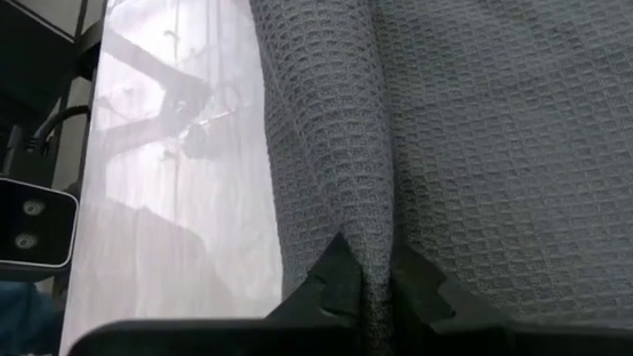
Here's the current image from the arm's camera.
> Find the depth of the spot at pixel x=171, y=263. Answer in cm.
17.0
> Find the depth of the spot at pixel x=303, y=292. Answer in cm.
6.7
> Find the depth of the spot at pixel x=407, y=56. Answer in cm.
14.0
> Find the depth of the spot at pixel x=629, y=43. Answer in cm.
11.1
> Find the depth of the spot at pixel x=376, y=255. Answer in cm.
8.5
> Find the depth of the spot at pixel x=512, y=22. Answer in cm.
12.8
